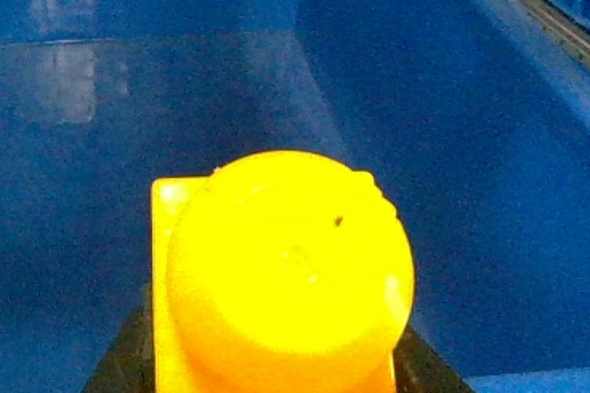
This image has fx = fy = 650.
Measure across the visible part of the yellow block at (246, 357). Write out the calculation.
Physical size ≈ 2.7 cm
Endpoints: (156, 361), (390, 353)
Apparent size = √((390 − 156)² + (361 − 353)²) = 234 px
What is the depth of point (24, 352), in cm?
35.9
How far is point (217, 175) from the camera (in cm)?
8.1
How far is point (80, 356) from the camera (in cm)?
35.8
